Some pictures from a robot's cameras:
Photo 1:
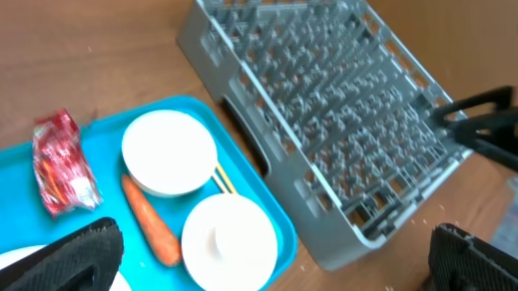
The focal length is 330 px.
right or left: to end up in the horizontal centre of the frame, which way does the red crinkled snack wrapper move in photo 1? right
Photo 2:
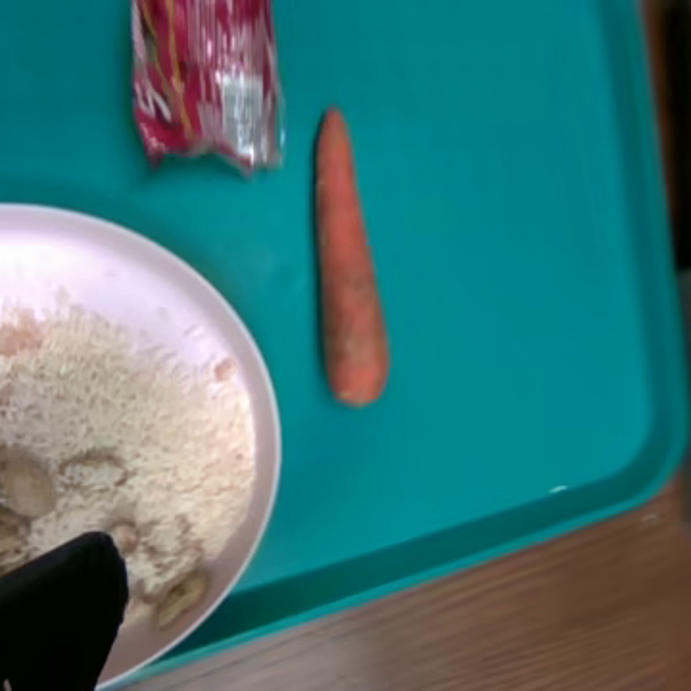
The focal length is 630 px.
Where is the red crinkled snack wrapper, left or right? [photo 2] left
